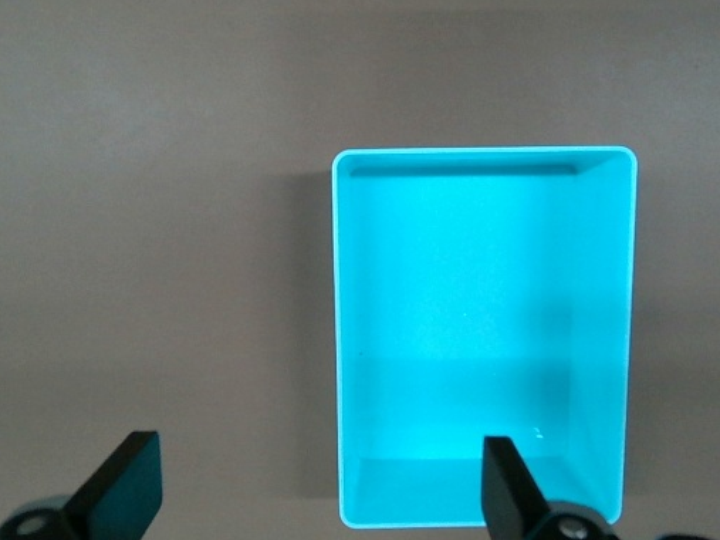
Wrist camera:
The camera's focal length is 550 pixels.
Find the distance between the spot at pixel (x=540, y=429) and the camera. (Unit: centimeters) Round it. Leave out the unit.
56
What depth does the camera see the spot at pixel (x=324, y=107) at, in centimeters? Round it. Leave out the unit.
52
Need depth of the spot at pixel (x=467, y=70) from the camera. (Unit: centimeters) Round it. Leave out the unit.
51
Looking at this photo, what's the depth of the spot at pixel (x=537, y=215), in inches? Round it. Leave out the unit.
21
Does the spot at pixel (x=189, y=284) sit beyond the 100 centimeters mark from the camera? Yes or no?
no
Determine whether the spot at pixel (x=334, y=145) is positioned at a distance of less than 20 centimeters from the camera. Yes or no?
no
